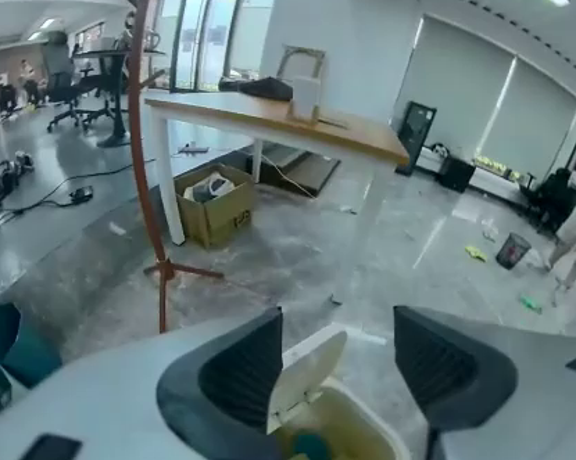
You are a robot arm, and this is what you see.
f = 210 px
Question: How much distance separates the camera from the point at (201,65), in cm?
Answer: 376.8

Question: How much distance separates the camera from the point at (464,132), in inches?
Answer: 95.6

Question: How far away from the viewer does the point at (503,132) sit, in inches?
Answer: 82.0

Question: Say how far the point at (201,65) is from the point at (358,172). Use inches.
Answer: 165.4

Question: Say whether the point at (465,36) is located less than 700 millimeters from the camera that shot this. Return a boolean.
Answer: False

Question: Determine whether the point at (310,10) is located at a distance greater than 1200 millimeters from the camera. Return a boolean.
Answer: True

